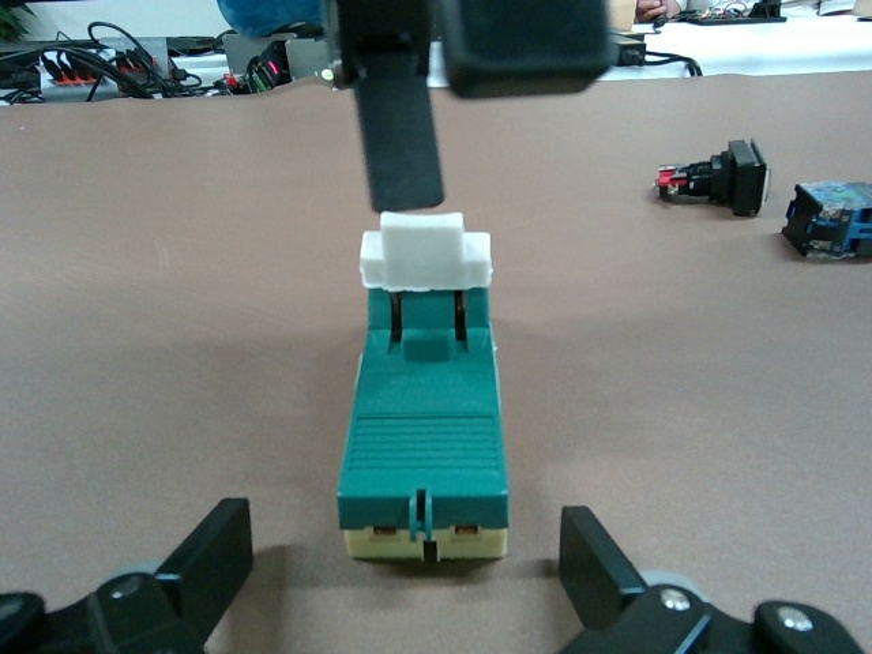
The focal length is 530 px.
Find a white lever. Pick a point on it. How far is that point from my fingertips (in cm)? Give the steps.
Where the fingertips would meet: pixel (407, 532), depth ≈ 16.4 cm
White lever: pixel (424, 256), depth ≈ 17.6 cm
Forward = object depth - fingertip depth = 17.6 - 16.4 = 1.2 cm
Right of the fingertips ≈ 0.5 cm
Down from the fingertips ≈ -8.8 cm
Distance = √(forward² + right² + down²) = √(1.2² + 0.5² + (-8.8)²) = 8.9 cm
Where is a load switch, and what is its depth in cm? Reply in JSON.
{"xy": [424, 443], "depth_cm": 14.4}
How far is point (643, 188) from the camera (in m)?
0.37
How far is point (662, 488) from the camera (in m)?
0.16
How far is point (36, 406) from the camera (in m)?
0.20
